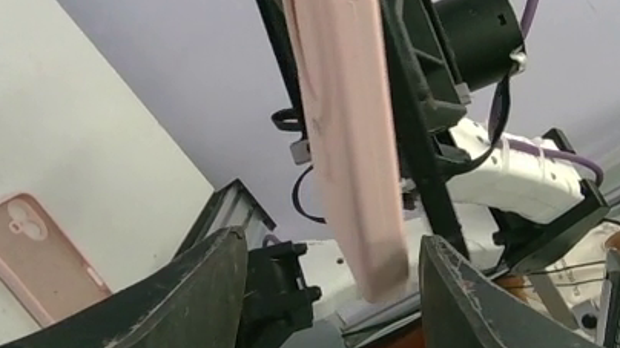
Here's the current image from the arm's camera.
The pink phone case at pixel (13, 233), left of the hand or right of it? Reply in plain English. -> Relative to the gripper, the pink phone case at pixel (13, 233) is on the left.
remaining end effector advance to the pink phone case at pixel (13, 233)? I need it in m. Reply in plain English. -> The approach depth from the fingertips to the pink phone case at pixel (13, 233) is about 0.186 metres.
